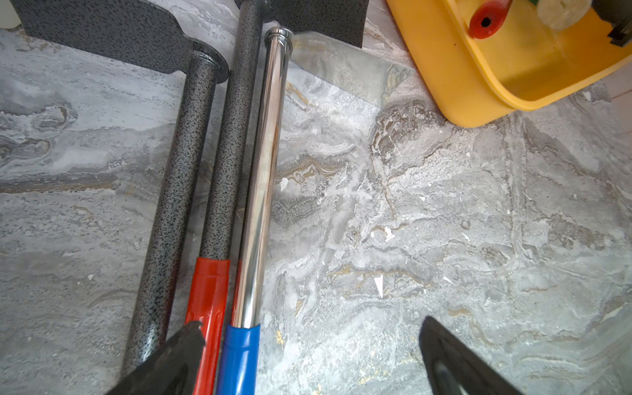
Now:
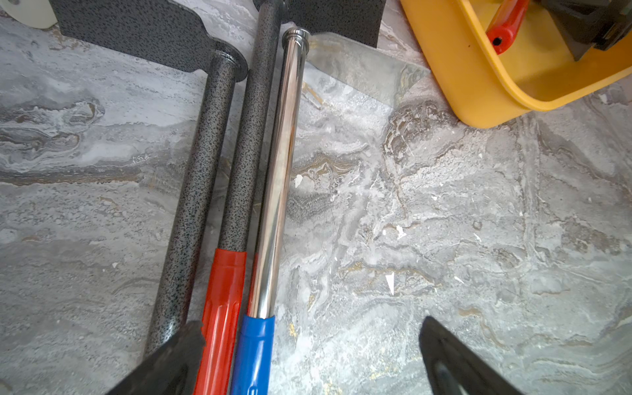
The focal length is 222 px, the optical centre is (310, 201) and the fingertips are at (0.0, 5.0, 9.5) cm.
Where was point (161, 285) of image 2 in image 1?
[139, 297]
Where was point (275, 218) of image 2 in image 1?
[259, 224]
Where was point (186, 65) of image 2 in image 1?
[164, 66]
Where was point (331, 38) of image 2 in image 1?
[316, 38]
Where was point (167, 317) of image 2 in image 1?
[145, 331]
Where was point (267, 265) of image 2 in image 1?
[251, 272]
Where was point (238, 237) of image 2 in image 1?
[220, 244]
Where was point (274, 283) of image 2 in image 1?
[259, 291]
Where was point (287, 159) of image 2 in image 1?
[271, 162]
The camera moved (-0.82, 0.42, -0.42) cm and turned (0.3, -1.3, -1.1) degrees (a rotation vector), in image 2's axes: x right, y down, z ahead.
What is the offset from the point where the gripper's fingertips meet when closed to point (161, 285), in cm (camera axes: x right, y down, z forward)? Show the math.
In image 1: (139, 297)
Lens distortion: small
Without the rotation = (139, 297) rotated by (-0.3, 1.3, 1.1) degrees = (145, 294)
Parallax in x = 145 - 161 = -16 px
Pixels from centre = 145 - 310 = -165 px
Depth = (focal length × move right - pixels from centre × move ahead) / parallax = (222 × (-0.82) - (-165) × (-0.42)) / (-16) = (-182.04 - 69.3) / (-16) = -251.34 / (-16) = 15.7 cm
Right of the camera ≈ -10.5 cm
Down from the camera ≈ 5.5 cm
From the fingertips = (right, down, depth) - fingertips = (-10.5, 5.5, 15.7) - (0.0, 5.0, 9.5) = (-10.5, 0.5, 6.2) cm
Between the fingers? no
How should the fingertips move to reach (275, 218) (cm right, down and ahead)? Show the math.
In image 1: (259, 224)
Lens distortion: small
Without the rotation = (259, 224) rotated by (-0.3, 1.3, 1.1) degrees = (264, 224)
Parallax in x = 264 - 275 = -11 px
Pixels from centre = 264 - 310 = -46 px
Depth = (focal length × move right - pixels from centre × move ahead) / parallax = (222 × (-0.82) - (-46) × (-0.42)) / (-11) = (-182.04 - 19.32) / (-11) = -201.36 / (-11) = 18.3 cm
Right of the camera = (x - centre x) × depth / focal length = (275 - 310) × 18.3 / 222 = -2.9 cm
Down from the camera = (y - centre y) × depth / focal length = (218 - 201) × 18.3 / 222 = 1.4 cm
From the fingertips = (right, down, depth) - fingertips = (-2.9, 1.4, 18.3) - (0.0, 5.0, 9.5) = (-2.9, -3.6, 8.8) cm
Between the fingers? no
